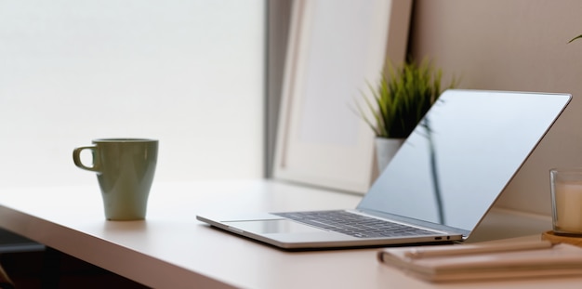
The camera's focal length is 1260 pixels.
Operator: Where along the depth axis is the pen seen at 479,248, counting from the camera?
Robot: approx. 110.5cm
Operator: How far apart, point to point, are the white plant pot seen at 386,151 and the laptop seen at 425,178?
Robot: approx. 20.7cm
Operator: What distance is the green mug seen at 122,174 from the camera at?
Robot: approx. 136.6cm
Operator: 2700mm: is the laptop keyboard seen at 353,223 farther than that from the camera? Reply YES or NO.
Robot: NO
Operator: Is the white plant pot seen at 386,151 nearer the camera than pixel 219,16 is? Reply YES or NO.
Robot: YES
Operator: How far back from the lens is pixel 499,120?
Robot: approx. 137.0cm
